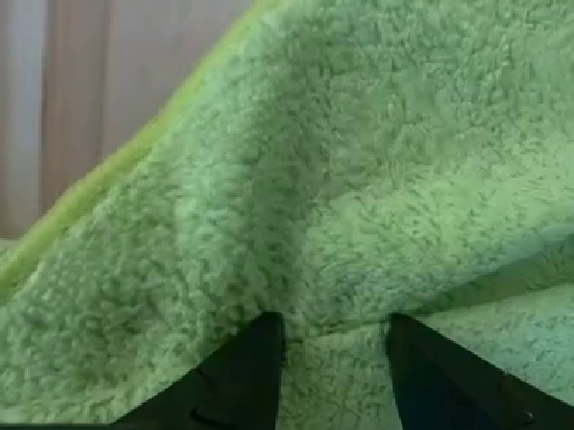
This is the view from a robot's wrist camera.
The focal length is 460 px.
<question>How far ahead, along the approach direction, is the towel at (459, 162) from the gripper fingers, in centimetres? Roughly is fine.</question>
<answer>1</answer>
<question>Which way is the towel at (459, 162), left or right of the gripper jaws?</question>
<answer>right</answer>
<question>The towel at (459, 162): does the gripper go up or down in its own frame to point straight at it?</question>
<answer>up</answer>
